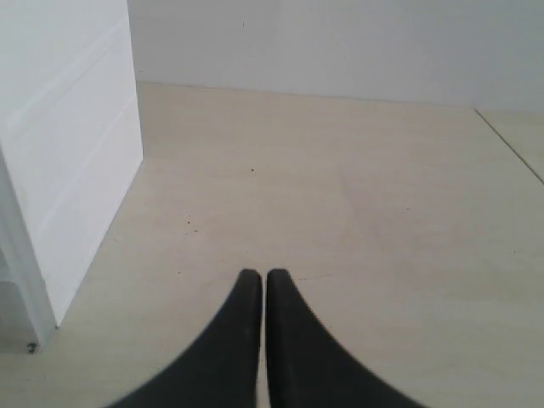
The difference in camera distance, point column 418, row 96 minus point column 337, row 349, is five hundred fifty millimetres.
The picture puts point column 389, row 89 at a depth of six hundred twenty-three millimetres.
The camera is separated from point column 169, row 373 by sixty-nine millimetres.
Point column 389, row 89 lies at a distance from point column 418, row 96 of about forty-six millimetres.
Of point column 225, row 19 and point column 189, row 385, the one nearer the lens is point column 189, row 385.
In camera coordinates, point column 275, row 79 has a depth of six hundred nineteen millimetres.
A straight line from point column 225, row 19 to point column 169, row 373 would be five hundred sixty-two millimetres long.
